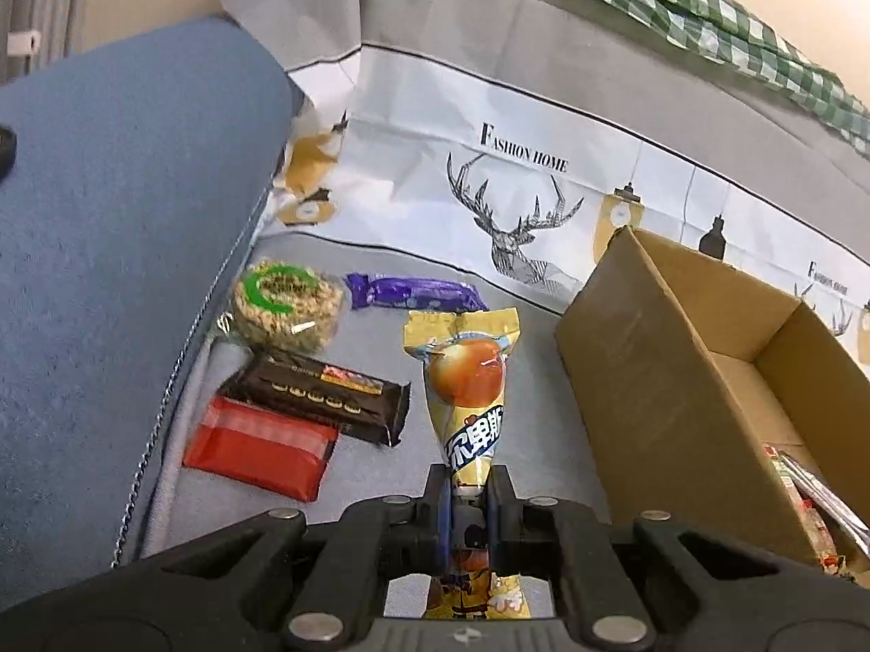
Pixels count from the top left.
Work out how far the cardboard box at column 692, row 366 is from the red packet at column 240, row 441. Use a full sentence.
Taking depth into account, the cardboard box at column 692, row 366 and the red packet at column 240, row 441 are 0.28 m apart.
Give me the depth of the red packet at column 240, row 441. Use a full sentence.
The camera's distance to the red packet at column 240, row 441 comes out to 0.27 m.
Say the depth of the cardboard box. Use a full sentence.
The camera is separated from the cardboard box by 0.31 m.
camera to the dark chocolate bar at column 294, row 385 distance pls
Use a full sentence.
The camera's distance to the dark chocolate bar at column 294, row 385 comes out to 0.31 m.
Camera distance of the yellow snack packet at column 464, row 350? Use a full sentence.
The yellow snack packet at column 464, row 350 sits 0.14 m from the camera.
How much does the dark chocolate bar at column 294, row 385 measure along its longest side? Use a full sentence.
Judging from the image, the dark chocolate bar at column 294, row 385 is about 0.11 m long.
